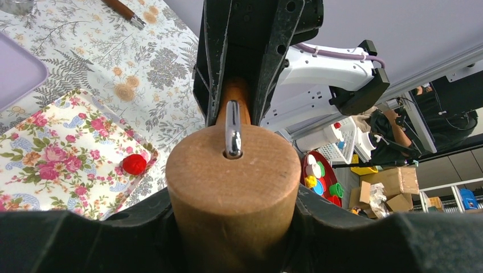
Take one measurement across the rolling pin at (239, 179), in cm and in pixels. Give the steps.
Physical size ≈ 3.6 cm
Opposite edges: (166, 179), (299, 179)
Apparent size = 299 − 166 = 133 px
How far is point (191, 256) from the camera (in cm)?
7.7
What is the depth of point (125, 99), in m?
0.559
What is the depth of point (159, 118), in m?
0.604
